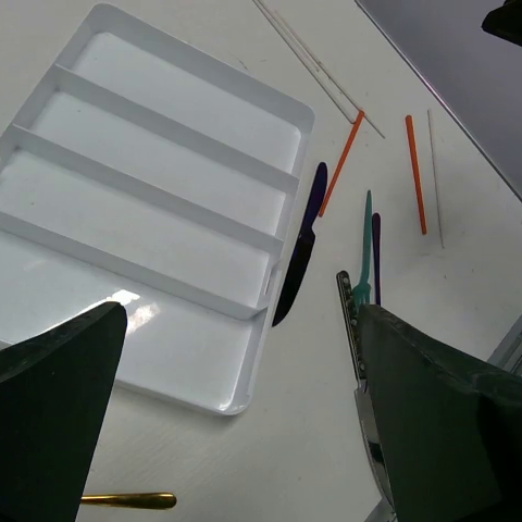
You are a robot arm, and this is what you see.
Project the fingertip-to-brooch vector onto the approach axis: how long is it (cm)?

Can't see any brooch

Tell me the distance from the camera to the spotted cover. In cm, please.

Not visible

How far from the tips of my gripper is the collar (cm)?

No collar in view

